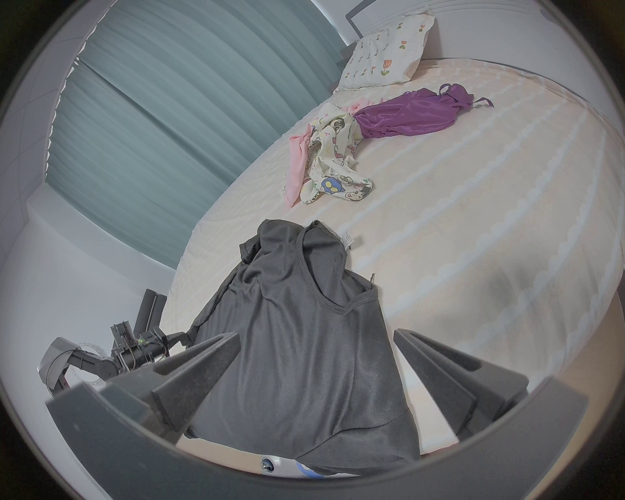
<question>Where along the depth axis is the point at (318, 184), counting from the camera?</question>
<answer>The camera is 330 millimeters from the point at (318, 184).</answer>
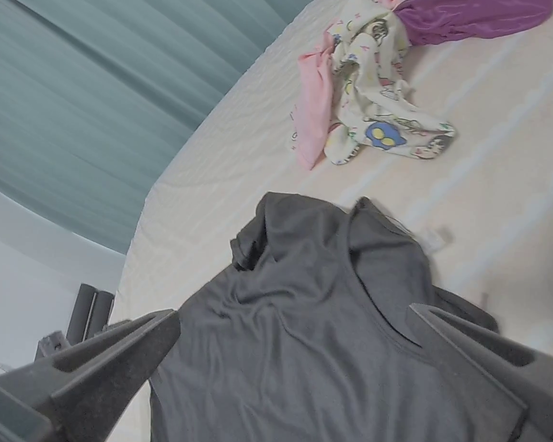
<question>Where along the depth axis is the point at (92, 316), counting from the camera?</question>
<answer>The camera is 1950 millimeters from the point at (92, 316).</answer>
